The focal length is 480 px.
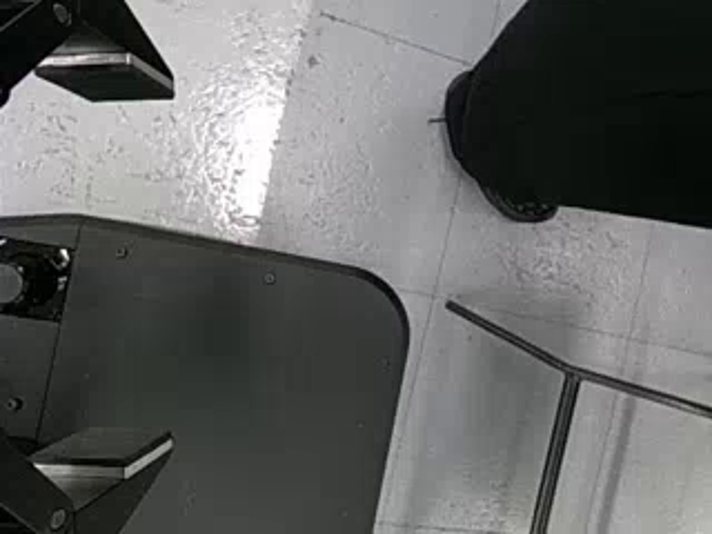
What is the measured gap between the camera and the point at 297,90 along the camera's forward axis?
70.4cm

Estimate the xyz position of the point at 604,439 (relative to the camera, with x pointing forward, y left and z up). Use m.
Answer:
(0.798, -0.431, -0.301)

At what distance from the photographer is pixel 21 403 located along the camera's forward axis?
395 millimetres

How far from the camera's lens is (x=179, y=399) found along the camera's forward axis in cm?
41.0

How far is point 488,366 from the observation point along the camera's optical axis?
761 millimetres

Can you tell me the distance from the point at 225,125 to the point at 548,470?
633mm

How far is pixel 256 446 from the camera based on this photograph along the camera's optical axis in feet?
1.377

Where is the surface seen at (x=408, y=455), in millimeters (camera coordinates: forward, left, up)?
(749, -83, -295)

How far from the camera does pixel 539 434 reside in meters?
0.779

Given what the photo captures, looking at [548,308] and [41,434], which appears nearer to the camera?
[41,434]

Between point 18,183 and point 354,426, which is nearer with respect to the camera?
point 354,426

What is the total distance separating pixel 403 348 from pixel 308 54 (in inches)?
18.82

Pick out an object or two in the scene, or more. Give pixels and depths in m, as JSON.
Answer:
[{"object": "floor", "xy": [256, 156], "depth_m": 0.700}]

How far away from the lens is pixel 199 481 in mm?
413

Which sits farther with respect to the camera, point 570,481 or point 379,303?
point 570,481

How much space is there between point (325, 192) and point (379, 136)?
117mm

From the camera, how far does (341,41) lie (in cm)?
70.9

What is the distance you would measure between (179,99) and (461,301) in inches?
19.80
